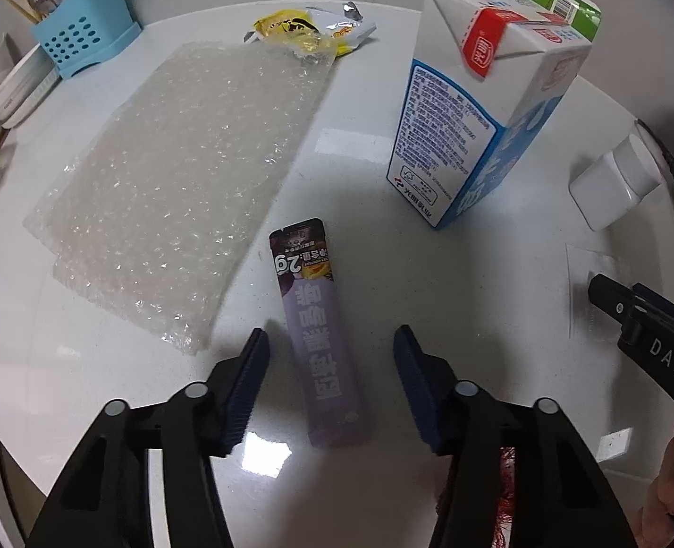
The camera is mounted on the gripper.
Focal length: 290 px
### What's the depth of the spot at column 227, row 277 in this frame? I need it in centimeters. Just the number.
13.4

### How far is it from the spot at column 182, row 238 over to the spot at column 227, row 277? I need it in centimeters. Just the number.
3.6

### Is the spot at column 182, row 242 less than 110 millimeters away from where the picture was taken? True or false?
False

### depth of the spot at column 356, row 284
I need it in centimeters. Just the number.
13.3

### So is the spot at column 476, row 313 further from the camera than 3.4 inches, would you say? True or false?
True

